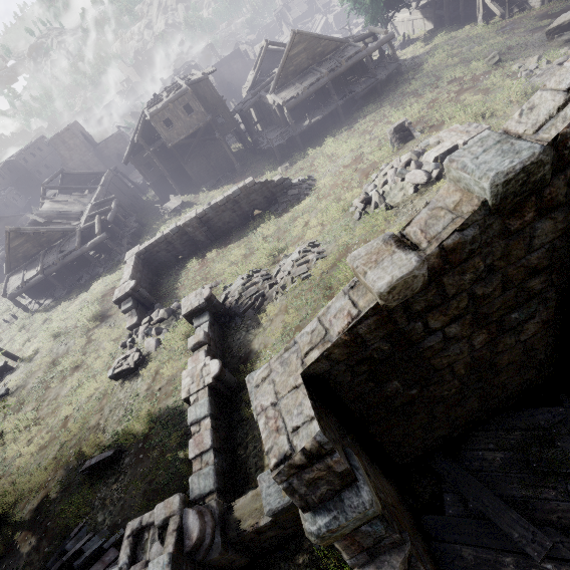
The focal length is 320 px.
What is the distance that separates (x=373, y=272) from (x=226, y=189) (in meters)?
30.7

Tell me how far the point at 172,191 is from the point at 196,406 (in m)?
36.1

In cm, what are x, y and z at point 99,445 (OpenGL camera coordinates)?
(-752, -651, -1314)

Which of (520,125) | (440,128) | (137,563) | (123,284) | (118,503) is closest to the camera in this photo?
(520,125)

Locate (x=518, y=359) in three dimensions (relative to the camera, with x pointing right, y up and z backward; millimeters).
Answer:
(3951, -1263, -5353)

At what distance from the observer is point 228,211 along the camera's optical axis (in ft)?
76.5

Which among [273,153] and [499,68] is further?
[273,153]

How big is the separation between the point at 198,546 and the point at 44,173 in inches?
3094

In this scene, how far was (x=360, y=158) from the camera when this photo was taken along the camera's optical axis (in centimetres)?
2181

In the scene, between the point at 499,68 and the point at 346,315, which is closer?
the point at 346,315

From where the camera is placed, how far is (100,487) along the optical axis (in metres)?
11.7

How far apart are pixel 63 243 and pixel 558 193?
35094 mm

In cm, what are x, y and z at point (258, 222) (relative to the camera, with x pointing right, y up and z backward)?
(-186, 445, -2283)

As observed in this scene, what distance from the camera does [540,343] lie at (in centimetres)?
524

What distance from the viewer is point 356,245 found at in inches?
557

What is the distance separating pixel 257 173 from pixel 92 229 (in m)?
16.7

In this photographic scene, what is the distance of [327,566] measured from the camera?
6689 millimetres

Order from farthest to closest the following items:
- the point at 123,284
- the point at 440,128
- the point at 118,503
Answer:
the point at 123,284, the point at 440,128, the point at 118,503

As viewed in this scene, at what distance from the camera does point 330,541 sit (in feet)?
12.0

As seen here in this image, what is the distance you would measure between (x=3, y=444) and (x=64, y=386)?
11.5ft

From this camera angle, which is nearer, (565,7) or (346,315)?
(346,315)

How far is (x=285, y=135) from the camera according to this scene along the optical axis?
1212 inches

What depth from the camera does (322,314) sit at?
4.33 meters
